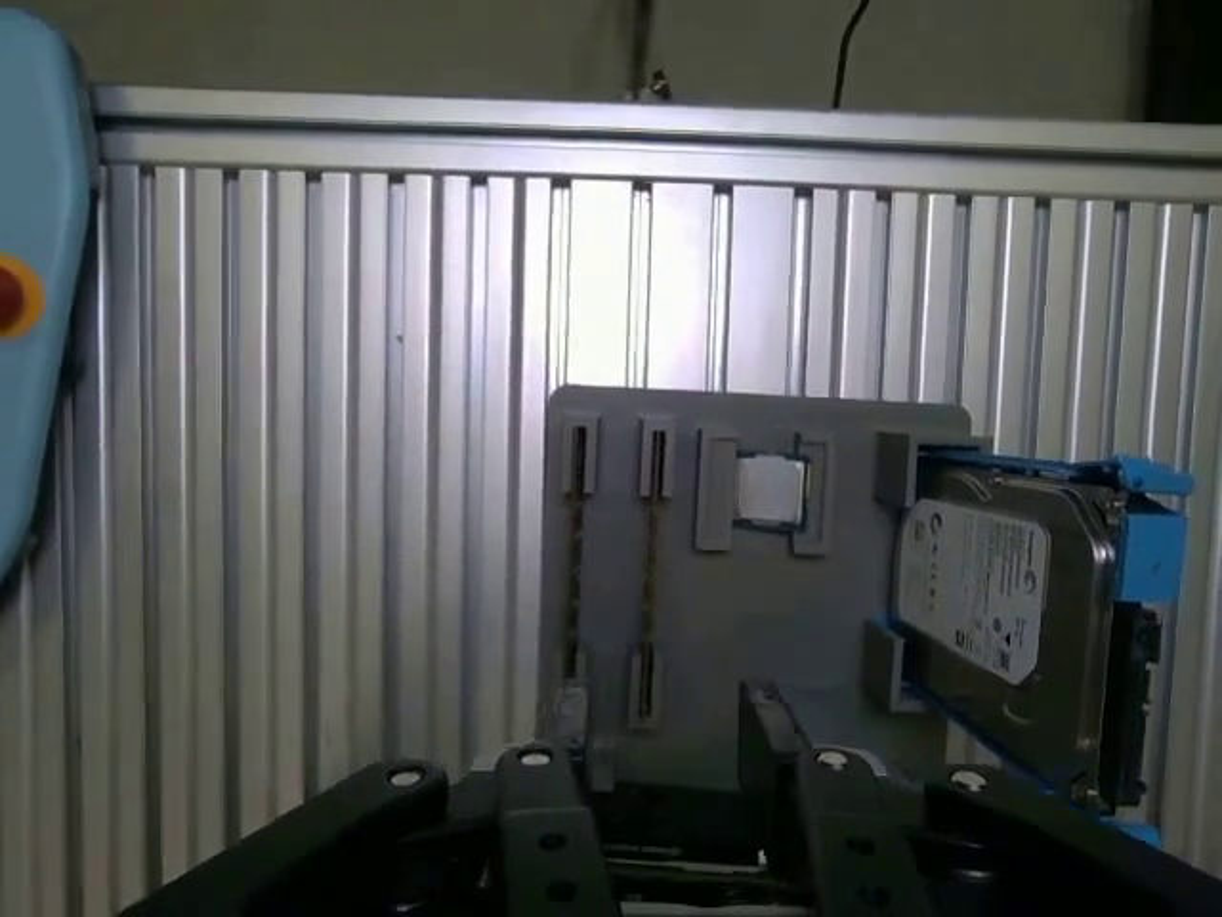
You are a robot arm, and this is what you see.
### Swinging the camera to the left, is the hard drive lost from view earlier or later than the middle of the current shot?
earlier

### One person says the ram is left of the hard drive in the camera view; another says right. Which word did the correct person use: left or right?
left

